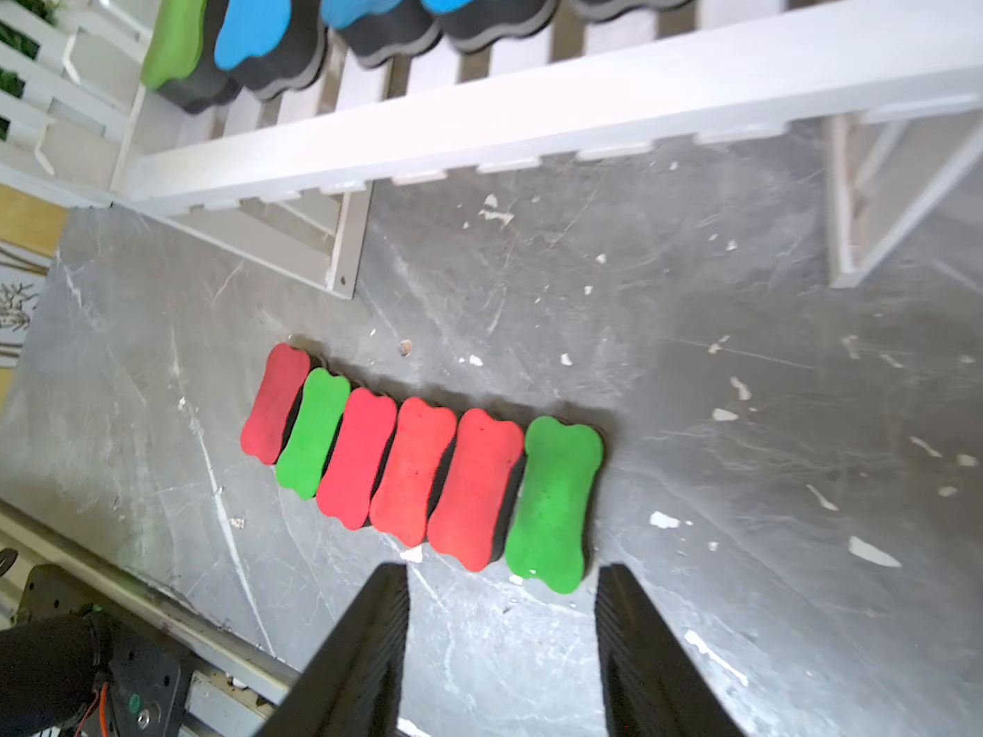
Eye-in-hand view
Could you tell me how far to the left or right the green eraser is from the fingers (cm)?
Answer: right 2.7
Would a 25 cm advance of the TCP along its approach vector fall short of the green eraser?
Answer: No
